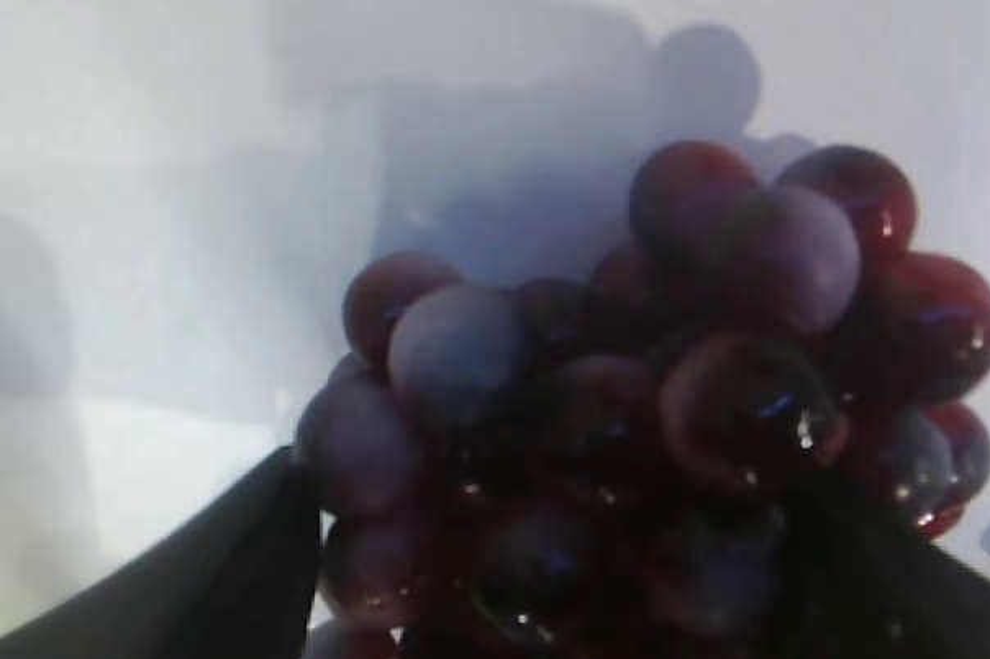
how far should the hand go to the side and up or down to be in front of the grape at (x=399, y=279)
Answer:
Move 20 mm to the left and 33 mm up to align with the grape at (x=399, y=279).
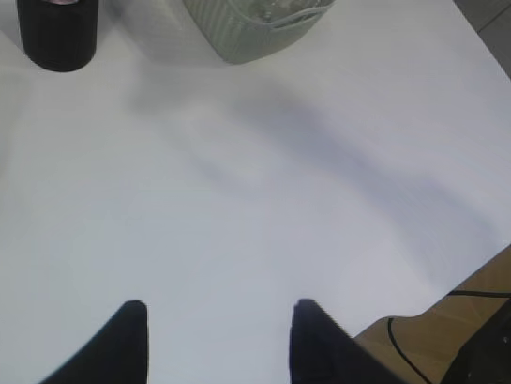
how far should the hand go to the side and up or down to be in front of the bottle at (x=57, y=28)
Answer:
Move 154 mm to the left and 75 mm up to align with the bottle at (x=57, y=28).
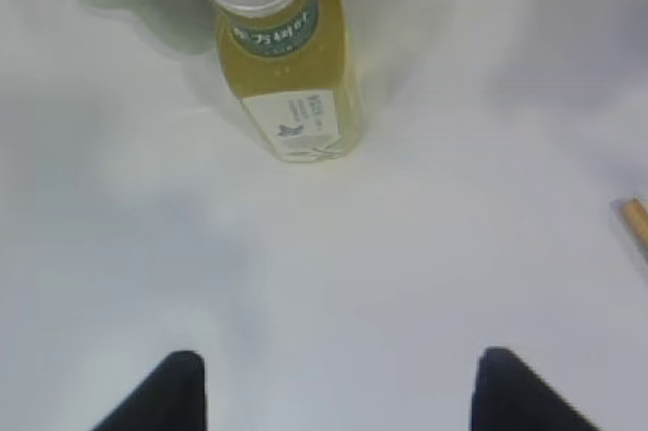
how far should the hand go to the side and up or down to be in front of the bottle
Answer:
Move 20 mm to the left and 36 mm up to align with the bottle.
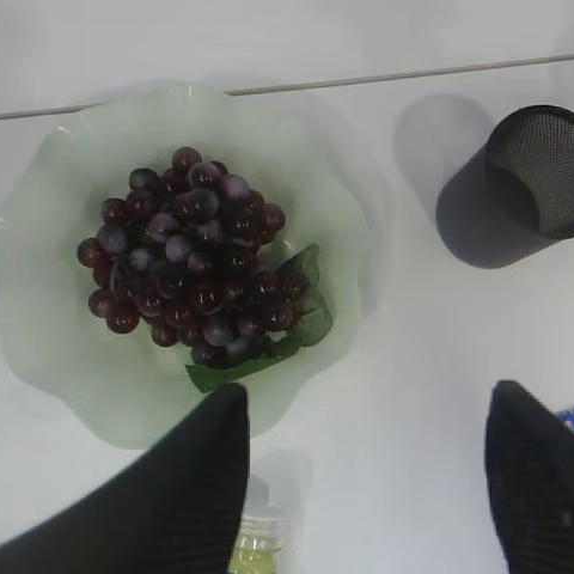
how far should the hand go to the side and up or down to be in front of the bottle
Answer:
Move 61 mm to the left and 196 mm down to align with the bottle.
